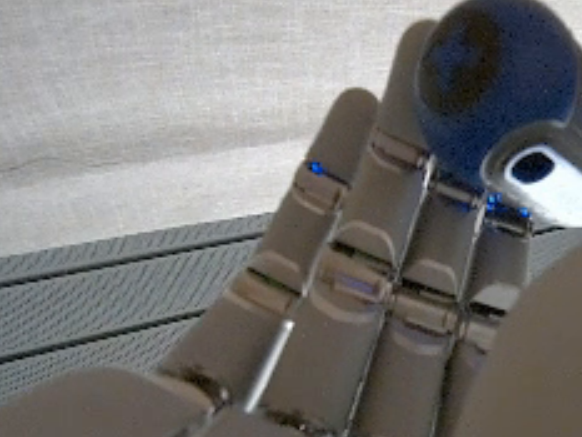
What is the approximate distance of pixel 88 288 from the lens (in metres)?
1.60

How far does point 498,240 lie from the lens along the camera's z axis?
0.390 ft

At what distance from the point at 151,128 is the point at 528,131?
0.63 metres

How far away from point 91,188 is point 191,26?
227mm

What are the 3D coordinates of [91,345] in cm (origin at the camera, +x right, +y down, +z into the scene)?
(-47.1, 30.6, 155.4)

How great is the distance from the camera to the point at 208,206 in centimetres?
80.4

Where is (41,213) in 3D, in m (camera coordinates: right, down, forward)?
(-0.269, 0.004, 0.755)

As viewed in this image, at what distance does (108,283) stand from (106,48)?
107.3 cm

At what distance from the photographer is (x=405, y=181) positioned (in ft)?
0.38

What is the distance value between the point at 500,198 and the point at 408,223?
0.87 inches

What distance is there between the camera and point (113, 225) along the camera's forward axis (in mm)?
795

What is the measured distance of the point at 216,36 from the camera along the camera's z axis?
25.05 inches

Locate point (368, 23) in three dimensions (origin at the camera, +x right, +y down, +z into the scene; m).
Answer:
(0.093, -0.196, 0.654)

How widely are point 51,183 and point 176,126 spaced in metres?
0.15

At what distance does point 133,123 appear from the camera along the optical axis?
692 millimetres

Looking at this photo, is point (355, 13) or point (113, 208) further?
point (113, 208)

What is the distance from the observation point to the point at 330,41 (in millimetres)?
662

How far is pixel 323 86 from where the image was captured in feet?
2.30

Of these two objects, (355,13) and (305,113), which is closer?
(355,13)

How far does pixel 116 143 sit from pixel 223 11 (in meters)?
0.19
